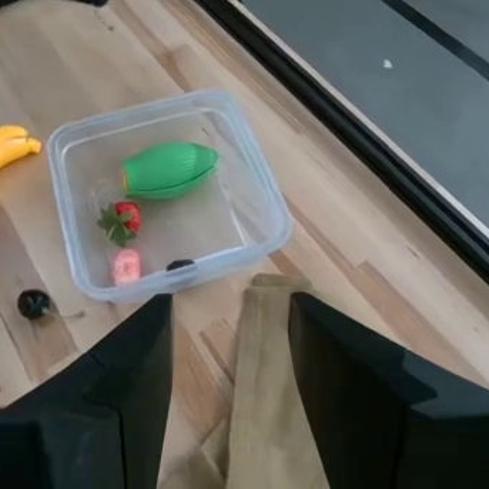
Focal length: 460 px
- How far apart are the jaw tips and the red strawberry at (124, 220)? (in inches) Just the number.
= 11.6
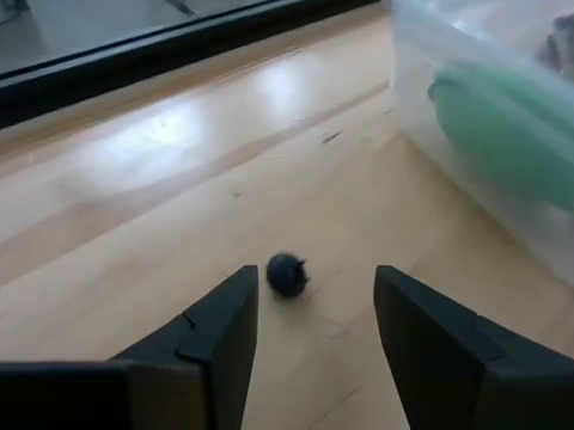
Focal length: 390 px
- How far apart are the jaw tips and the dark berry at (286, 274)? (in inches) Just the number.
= 1.2
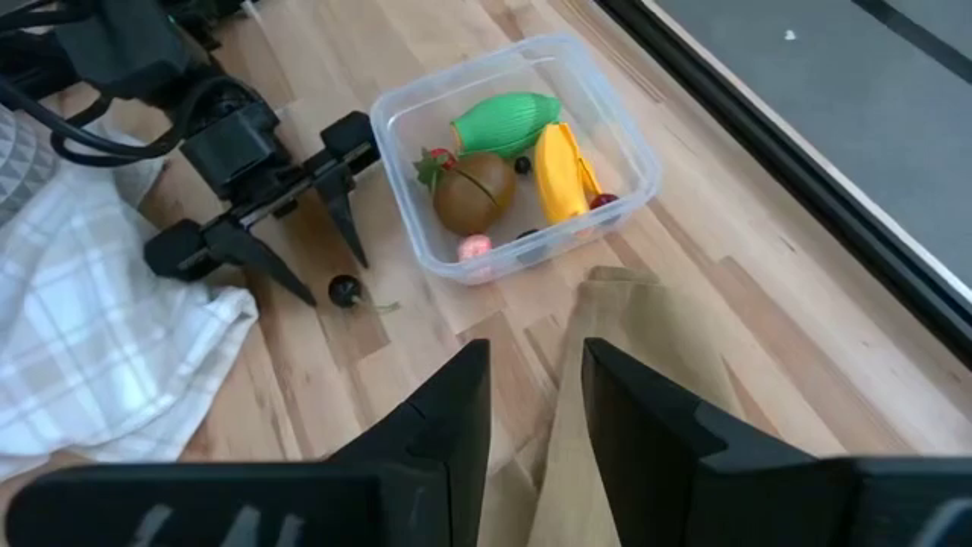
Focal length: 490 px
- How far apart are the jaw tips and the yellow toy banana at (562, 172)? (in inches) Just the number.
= 10.7
